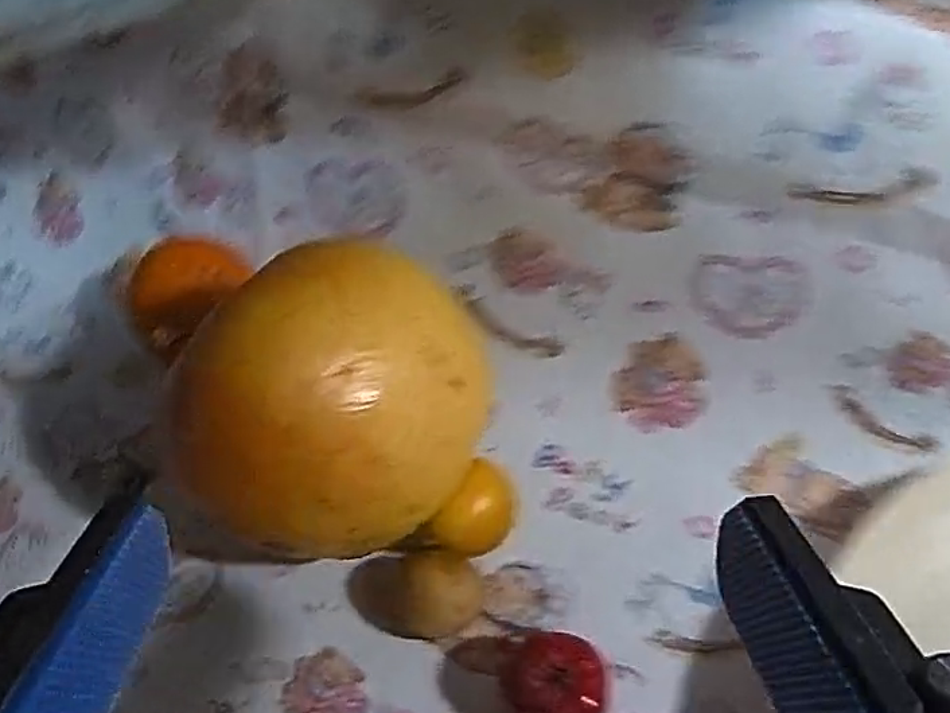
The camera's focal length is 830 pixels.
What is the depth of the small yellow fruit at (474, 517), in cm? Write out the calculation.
Actual size ~ 2.7 cm
Edge pixels: (450, 551), (507, 475)
Apparent size = sqrt((507 - 450)**2 + (551 - 475)**2) = 95 px
Depth = focal length * actual size / apparent size = 830 * 2.7 / 95 = 23.6 cm
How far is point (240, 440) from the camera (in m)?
0.181
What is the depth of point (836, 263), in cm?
22.2
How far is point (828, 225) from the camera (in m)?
0.216
